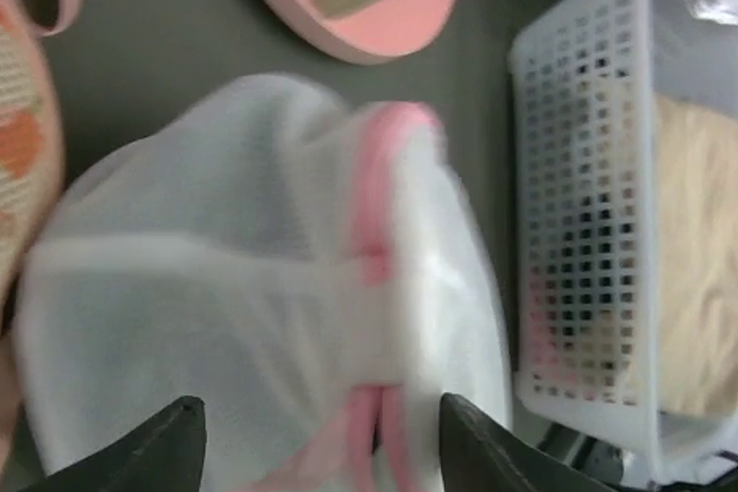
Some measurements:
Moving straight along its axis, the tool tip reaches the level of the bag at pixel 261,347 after 2.3 cm.
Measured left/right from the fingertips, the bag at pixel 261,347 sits 1.6 cm left.
